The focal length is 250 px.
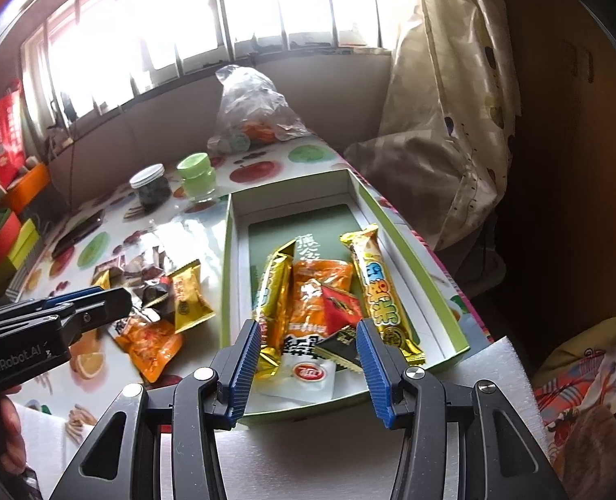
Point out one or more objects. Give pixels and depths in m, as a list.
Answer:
- green box (421,268): 0.169 m
- orange pack (319,296): 0.193 m
- small dark packet (340,343): 0.150 m

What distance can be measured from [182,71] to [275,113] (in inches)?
13.32

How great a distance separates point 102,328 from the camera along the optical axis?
19.9 cm

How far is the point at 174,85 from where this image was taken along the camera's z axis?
48.2cm

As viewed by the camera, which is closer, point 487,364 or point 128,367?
point 487,364

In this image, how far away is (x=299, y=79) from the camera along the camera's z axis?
1.809 ft

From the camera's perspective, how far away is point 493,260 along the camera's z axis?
56.2 cm

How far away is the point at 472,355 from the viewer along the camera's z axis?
146 millimetres

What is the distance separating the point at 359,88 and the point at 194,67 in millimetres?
457

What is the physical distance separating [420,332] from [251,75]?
0.51 metres

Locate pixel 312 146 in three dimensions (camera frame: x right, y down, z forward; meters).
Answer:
(0.008, -0.208, 0.473)

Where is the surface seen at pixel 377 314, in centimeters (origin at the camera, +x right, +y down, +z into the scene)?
(4.7, 4.3, 16.0)

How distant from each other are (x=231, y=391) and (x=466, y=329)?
0.18 m

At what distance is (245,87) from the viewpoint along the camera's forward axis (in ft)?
1.37

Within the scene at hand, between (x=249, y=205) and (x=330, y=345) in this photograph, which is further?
(x=249, y=205)

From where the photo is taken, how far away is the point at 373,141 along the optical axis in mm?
617

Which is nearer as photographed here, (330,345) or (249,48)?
(330,345)

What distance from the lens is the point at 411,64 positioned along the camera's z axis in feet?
1.64
